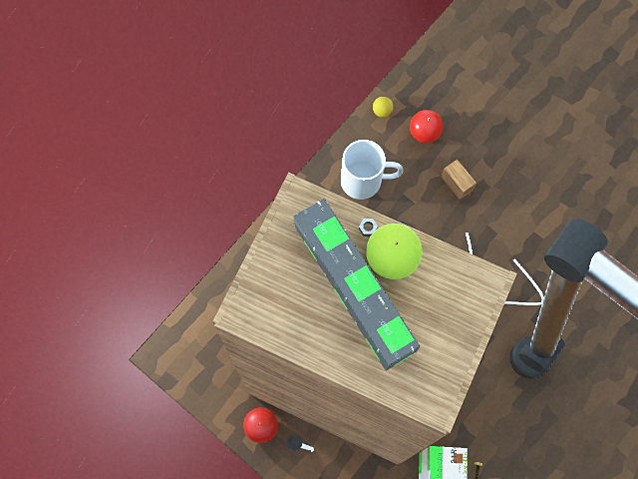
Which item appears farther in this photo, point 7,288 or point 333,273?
point 7,288

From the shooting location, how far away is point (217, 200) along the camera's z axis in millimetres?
2708

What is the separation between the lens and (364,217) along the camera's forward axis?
3.694 feet

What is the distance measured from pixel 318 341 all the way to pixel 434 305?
0.465ft

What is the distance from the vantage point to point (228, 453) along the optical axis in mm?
2505

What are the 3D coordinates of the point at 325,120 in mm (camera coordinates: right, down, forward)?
(19, -354, 2782)

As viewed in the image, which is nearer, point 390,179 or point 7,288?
point 390,179

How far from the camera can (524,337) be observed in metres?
1.681

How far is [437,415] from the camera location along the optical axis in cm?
105.9

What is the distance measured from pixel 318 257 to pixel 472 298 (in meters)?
0.187

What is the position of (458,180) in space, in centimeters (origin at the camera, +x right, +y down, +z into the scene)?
(26.0, -11.1, 175.4)

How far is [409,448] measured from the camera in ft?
4.402

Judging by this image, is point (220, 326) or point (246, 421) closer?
point (220, 326)

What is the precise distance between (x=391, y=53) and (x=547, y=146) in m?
1.118

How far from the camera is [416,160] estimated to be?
181.1 centimetres

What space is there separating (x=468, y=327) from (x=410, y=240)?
12.6cm

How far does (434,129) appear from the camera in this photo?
1772 mm
